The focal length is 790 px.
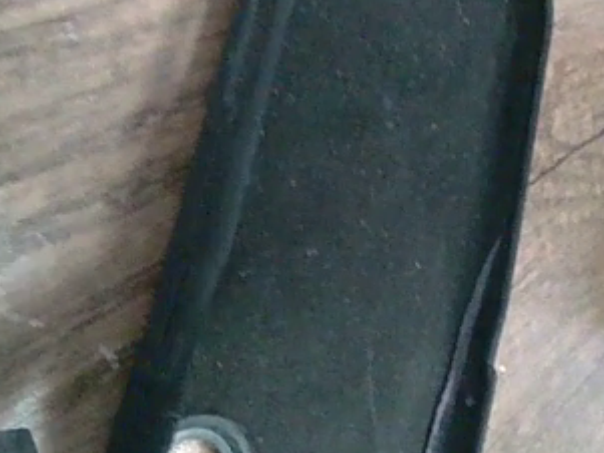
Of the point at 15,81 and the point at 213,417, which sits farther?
the point at 213,417

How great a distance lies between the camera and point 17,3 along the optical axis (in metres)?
0.098

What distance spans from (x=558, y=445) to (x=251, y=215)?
5.00 inches

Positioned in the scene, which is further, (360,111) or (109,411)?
(360,111)

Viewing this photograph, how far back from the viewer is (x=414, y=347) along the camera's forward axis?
0.150 m

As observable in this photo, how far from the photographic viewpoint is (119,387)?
0.112 meters

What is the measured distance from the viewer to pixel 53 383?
10.5 centimetres

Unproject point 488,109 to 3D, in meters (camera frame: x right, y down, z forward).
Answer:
(0.039, -0.024, 0.161)

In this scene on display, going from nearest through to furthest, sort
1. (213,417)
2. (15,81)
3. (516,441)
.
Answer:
(15,81)
(213,417)
(516,441)

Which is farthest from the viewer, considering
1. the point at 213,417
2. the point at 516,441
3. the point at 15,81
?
the point at 516,441

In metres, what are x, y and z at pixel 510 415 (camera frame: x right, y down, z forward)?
(0.050, 0.045, 0.186)

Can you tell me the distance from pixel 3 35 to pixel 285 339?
0.062m

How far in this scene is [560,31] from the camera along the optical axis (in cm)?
19.3

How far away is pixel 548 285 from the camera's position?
0.196 meters

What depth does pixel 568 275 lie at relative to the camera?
0.203 metres

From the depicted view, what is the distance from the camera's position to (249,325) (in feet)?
0.400

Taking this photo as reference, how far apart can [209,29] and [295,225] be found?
3.3cm

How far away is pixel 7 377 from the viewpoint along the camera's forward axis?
3.97 inches

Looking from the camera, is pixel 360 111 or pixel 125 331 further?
pixel 360 111

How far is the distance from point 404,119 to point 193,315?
0.056 metres

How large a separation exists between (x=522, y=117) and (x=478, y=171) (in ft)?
0.058

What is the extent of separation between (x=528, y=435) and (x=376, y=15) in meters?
0.114

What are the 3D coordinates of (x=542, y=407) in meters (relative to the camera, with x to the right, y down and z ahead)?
(0.061, 0.045, 0.197)
